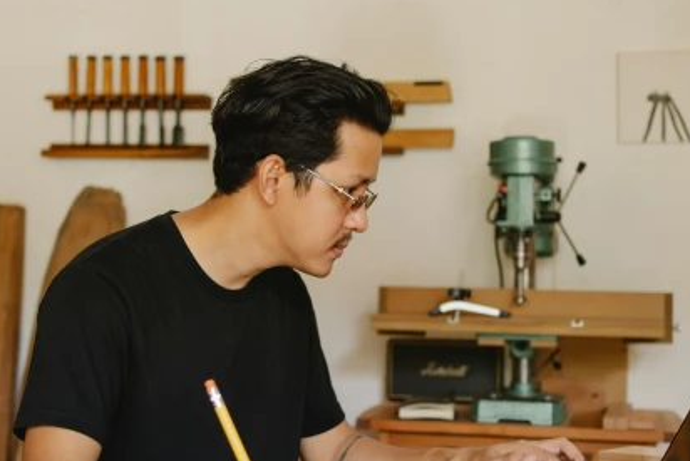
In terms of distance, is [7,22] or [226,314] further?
[7,22]

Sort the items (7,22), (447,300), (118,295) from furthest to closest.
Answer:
1. (7,22)
2. (447,300)
3. (118,295)

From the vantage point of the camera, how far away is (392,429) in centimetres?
354

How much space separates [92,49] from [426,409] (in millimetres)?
1692

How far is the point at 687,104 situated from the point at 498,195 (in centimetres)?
66

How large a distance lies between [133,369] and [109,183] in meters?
2.36

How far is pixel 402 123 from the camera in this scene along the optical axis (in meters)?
4.07

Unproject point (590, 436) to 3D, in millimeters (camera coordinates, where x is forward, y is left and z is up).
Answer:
(3362, -621, -522)

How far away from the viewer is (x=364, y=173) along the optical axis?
2.14 m

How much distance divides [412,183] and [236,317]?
1.99 metres

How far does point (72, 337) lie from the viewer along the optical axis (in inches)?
74.8

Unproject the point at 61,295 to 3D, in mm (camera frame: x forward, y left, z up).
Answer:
(1949, 422, -97)

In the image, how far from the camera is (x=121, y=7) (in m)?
4.31

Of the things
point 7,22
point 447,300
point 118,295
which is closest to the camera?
point 118,295

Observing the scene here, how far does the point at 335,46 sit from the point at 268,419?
2161mm

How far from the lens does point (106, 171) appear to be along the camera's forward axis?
14.0ft

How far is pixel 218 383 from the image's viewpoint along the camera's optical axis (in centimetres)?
208

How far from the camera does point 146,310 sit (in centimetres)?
202

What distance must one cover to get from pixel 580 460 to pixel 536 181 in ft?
5.48

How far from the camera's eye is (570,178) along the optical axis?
3963 mm

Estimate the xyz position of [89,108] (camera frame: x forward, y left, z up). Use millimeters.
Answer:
(4266, 829, 397)

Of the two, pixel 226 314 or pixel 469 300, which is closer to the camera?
pixel 226 314

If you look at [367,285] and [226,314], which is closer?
[226,314]
